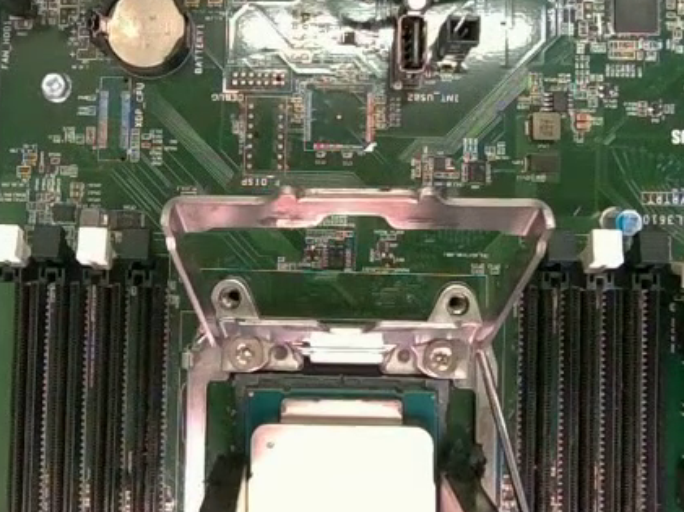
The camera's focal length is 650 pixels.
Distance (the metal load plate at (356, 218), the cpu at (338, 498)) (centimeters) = 6.6
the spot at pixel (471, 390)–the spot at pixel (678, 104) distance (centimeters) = 8.8
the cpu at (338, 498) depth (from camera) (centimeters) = 15.1
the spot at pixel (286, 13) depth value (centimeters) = 16.0
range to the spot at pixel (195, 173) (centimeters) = 16.0
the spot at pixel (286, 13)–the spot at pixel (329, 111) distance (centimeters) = 2.7
